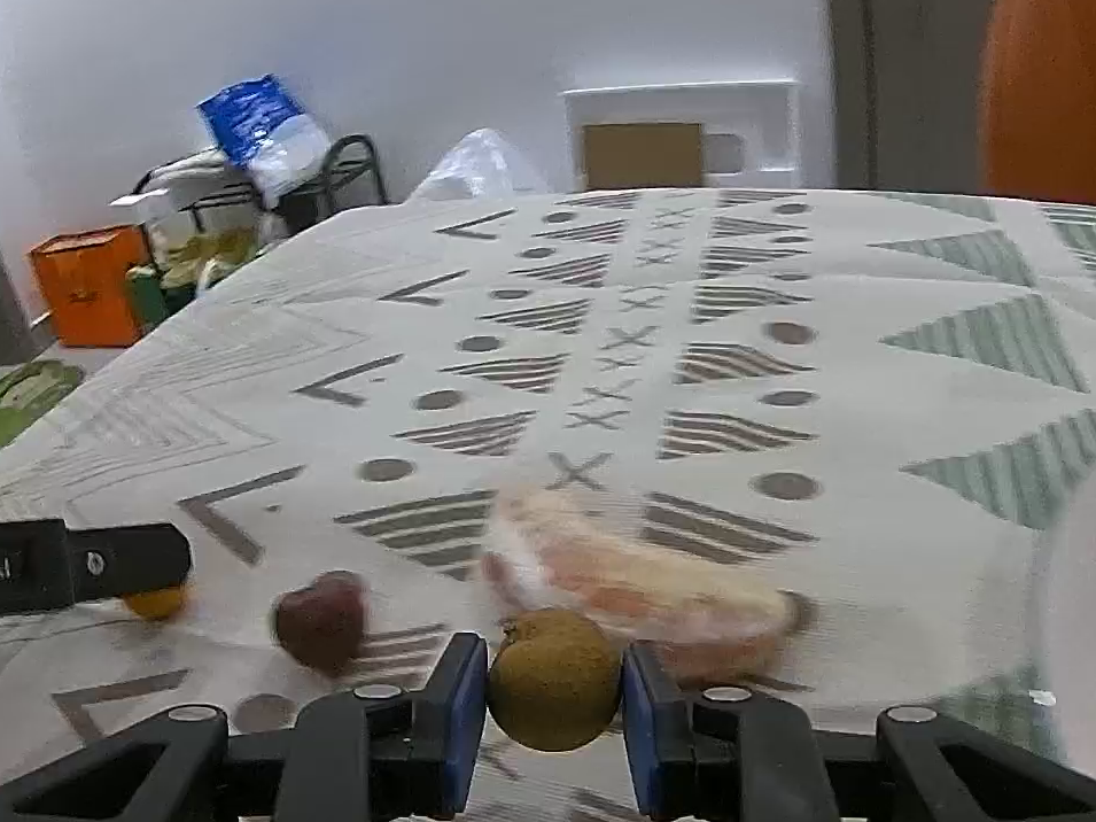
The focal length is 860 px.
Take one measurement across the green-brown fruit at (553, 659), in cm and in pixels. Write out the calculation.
Real size ≈ 2.2 cm
Edge pixels: (551, 751), (555, 610)
Size in pixels = sqrt((555 - 551)^2 + (751 - 610)^2) = 141 px
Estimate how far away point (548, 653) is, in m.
0.124
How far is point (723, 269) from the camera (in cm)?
36.9
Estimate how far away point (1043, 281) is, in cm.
32.0
